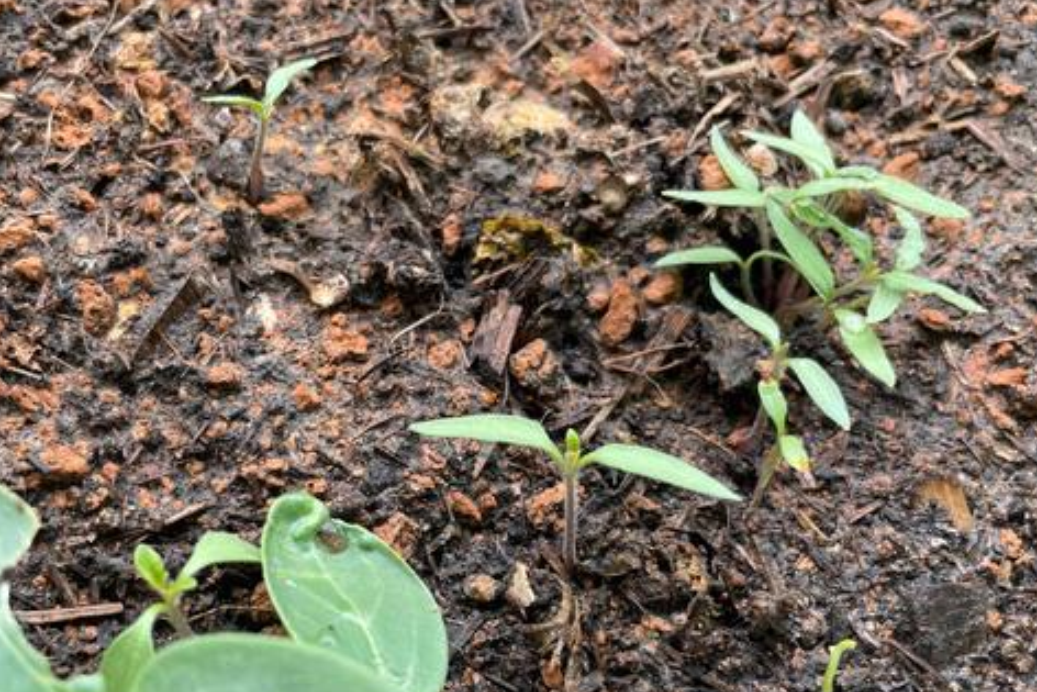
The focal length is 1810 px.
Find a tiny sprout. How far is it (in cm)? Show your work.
Position in the image: (574, 462)
Edges: (414, 425), (734, 499)
Apparent size = sqrt((734 - 414)**2 + (499 - 425)**2) = 328 px
Physical size ~ 5.0 cm
Depth = focal length * physical size / apparent size = 1810 * 5.0 / 328 = 27.6 cm
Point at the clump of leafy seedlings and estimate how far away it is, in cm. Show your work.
Position in the image: (820, 269)
Edges: (798, 110), (807, 471)
Apparent size = sqrt((807 - 798)**2 + (471 - 110)**2) = 361 px
Physical size ~ 6.3 cm
Depth = focal length * physical size / apparent size = 1810 * 6.3 / 361 = 31.6 cm
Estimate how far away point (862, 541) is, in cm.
30.8
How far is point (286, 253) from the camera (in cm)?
32.4
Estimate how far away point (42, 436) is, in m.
0.29
